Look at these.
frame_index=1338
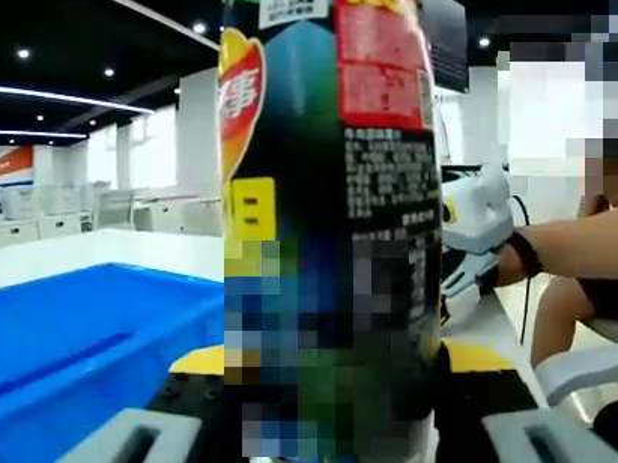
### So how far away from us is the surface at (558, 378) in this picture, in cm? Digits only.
24.0

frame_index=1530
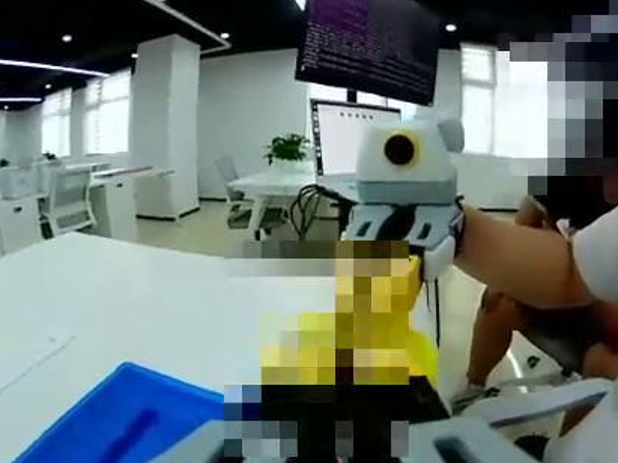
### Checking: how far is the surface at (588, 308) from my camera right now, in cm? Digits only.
63.2

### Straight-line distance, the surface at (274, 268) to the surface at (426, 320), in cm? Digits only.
37.6

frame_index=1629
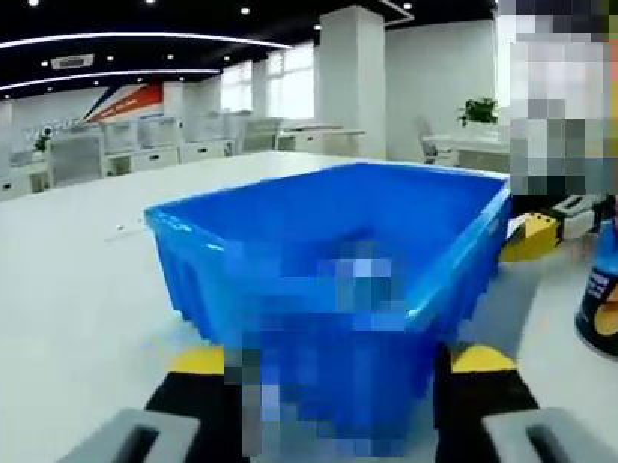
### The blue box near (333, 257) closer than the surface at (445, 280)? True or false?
False

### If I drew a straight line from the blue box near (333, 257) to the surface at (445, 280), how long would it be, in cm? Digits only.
18.4

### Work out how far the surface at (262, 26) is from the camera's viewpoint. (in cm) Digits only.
460.7

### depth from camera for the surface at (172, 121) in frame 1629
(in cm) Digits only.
213.5

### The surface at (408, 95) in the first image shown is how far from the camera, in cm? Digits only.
6.7

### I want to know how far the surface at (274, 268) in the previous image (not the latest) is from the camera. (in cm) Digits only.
74.7

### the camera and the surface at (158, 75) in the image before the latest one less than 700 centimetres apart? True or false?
True

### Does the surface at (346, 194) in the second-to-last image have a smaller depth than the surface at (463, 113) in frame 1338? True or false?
True

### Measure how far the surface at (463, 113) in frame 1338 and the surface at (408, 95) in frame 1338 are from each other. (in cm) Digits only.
447.9

